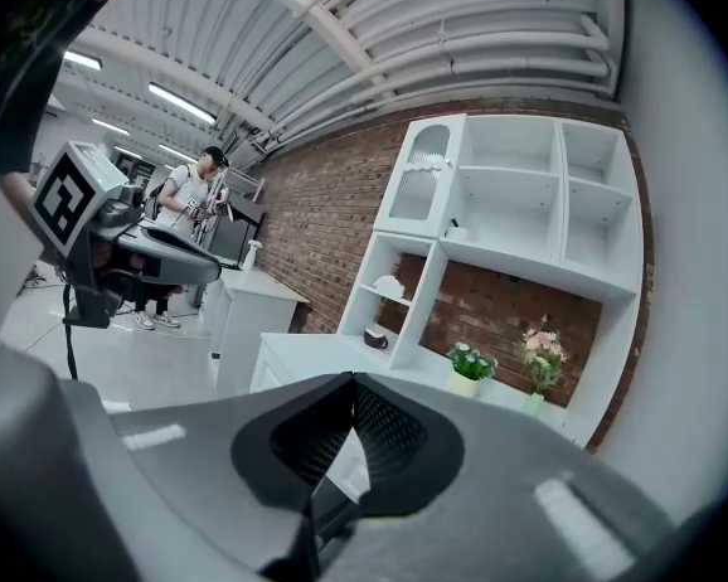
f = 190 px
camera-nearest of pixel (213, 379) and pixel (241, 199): Pixel (213, 379)
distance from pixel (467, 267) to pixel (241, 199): 2.474 meters
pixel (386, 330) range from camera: 0.971 meters
